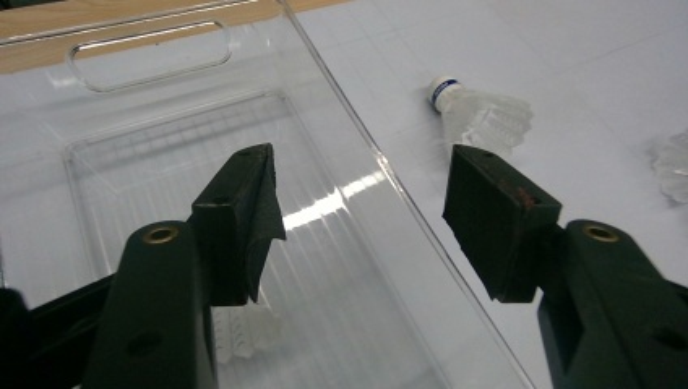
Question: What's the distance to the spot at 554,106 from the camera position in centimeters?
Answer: About 30.8 cm.

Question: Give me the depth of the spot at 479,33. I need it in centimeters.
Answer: That's 34.0 cm.

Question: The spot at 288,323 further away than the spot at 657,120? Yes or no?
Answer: No.

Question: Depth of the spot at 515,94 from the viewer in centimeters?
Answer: It's roughly 30.8 cm from the lens.

